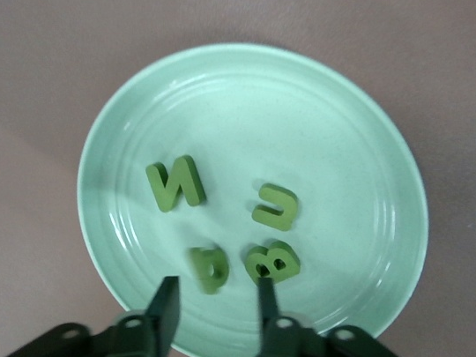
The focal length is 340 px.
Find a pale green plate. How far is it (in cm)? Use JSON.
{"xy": [245, 78], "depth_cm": 18.2}
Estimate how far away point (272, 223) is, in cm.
20.3
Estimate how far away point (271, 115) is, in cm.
18.9
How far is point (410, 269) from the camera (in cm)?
17.7
